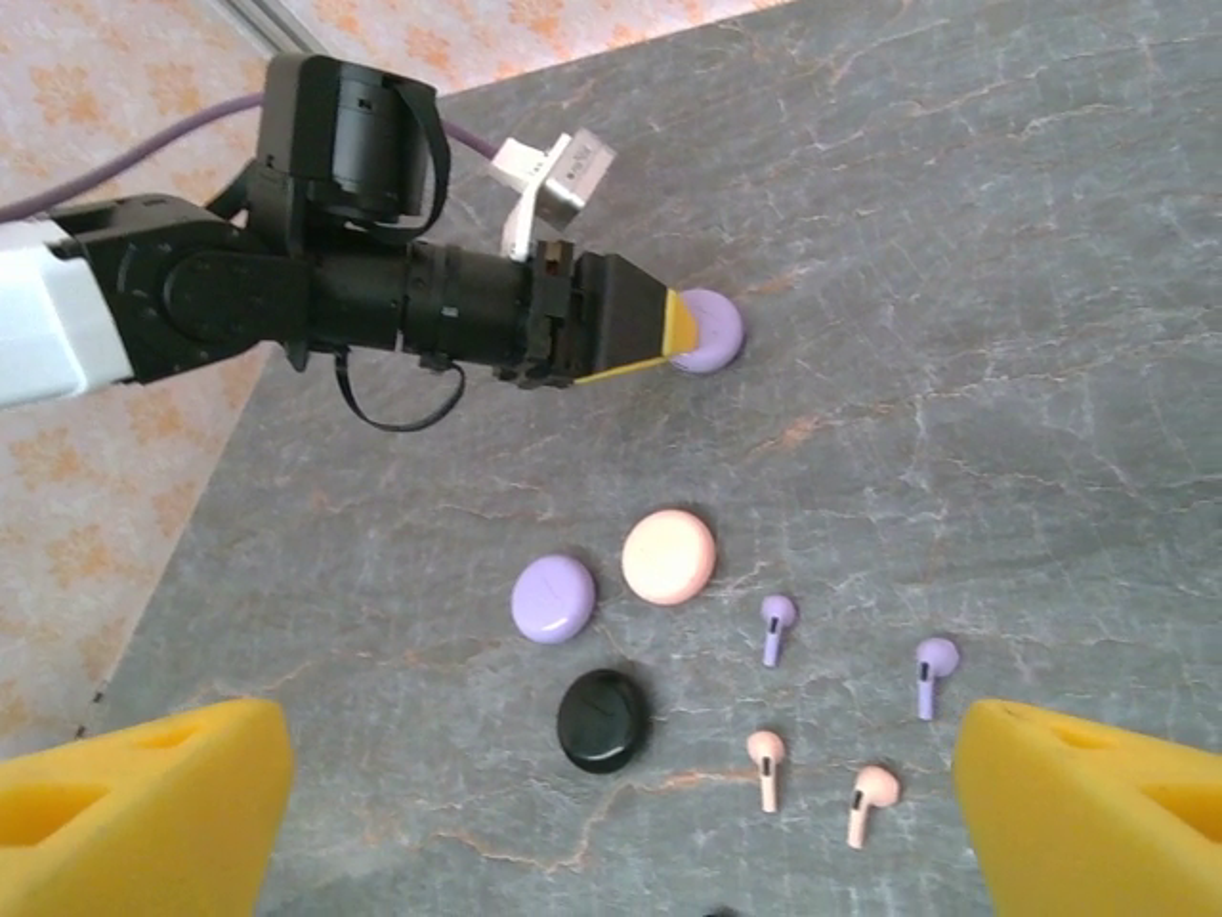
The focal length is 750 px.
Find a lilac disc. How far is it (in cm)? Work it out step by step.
Pixel: (554, 591)
Opposite edges: (553, 554), (553, 642)
Span in pixels = 642 - 554 = 88 px
Actual span ≈ 4.7 cm
Depth = focal length × actual span / span in pixels = 750 × 4.7 / 88 = 40.1 cm
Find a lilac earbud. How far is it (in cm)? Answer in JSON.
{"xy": [936, 654], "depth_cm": 30.4}
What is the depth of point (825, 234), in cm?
43.5
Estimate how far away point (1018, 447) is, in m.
0.331
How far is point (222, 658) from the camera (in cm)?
55.9
